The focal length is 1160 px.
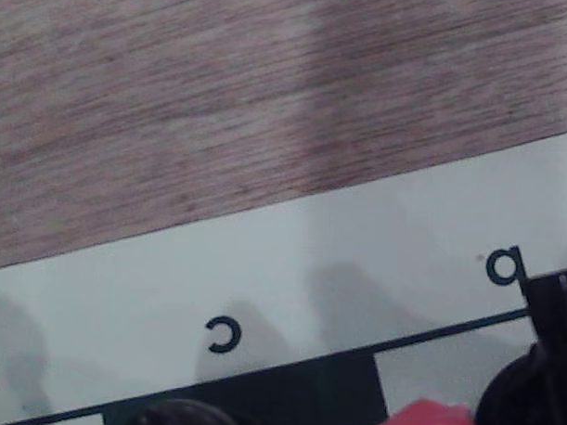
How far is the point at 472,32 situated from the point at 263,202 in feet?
0.128

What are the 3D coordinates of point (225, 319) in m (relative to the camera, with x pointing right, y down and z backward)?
(-0.008, 0.014, -0.151)

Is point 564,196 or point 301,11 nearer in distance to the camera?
point 564,196

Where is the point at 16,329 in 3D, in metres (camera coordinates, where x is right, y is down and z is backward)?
(-0.039, 0.016, -0.156)

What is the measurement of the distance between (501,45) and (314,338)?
0.050 meters

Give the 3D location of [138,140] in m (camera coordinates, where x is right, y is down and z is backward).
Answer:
(-0.022, -0.010, -0.165)

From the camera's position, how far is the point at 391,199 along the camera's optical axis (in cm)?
15.3

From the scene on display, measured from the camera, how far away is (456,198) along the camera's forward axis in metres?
0.151

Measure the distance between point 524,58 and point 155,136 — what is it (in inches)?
2.14

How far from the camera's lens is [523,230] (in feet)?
0.484

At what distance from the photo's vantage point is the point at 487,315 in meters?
0.144

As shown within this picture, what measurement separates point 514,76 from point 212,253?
49 mm

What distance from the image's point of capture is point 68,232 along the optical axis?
16.2cm

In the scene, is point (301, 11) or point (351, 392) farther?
point (301, 11)

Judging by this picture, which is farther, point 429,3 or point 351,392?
point 429,3

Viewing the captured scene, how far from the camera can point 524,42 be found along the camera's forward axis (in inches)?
6.30

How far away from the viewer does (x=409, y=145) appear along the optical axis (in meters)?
0.157

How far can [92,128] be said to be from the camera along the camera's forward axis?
0.168 m

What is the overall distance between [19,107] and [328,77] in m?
0.049

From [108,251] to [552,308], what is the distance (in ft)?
0.231

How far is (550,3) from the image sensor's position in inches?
6.37
